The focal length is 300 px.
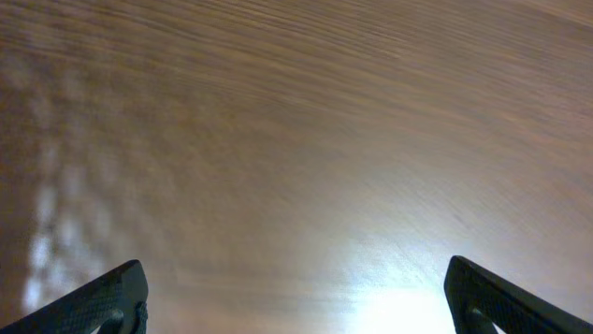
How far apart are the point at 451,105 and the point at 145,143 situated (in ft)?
0.723

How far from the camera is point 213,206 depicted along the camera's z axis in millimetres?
223

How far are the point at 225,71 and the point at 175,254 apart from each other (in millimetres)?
140

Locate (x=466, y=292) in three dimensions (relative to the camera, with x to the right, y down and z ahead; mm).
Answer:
(47, 35, 83)

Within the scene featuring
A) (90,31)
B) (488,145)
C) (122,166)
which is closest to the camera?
(90,31)

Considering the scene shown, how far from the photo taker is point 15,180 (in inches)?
8.02

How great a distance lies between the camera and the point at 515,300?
0.068m

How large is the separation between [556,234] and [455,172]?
0.398ft

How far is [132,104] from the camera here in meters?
0.200

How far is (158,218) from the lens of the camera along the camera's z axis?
0.221 m

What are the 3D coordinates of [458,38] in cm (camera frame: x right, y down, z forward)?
(11.4, -9.0, 21.2)

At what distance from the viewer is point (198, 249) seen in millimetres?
231

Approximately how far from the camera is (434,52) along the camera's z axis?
212 millimetres

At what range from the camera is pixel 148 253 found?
0.227 meters

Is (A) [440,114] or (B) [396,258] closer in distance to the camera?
(A) [440,114]

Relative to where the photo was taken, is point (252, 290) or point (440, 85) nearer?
point (440, 85)

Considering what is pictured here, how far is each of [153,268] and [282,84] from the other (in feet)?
0.553

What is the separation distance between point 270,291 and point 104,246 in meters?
0.130

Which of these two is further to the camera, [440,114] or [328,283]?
[328,283]

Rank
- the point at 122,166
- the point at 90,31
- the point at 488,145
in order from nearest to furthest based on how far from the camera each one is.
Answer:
the point at 90,31, the point at 122,166, the point at 488,145

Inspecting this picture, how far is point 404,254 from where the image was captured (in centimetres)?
25.2

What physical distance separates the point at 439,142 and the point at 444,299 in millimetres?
145

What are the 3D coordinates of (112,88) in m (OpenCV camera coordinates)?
(-0.119, -0.051, 0.196)
